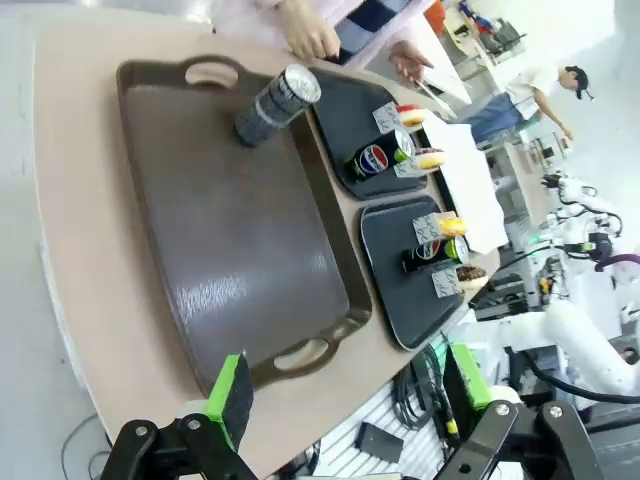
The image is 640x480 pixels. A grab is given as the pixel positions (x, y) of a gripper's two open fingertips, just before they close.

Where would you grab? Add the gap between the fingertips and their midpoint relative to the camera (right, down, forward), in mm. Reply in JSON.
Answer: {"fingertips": [[266, 73], [306, 119]], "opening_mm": 73, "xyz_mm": [-38, -174, 399]}

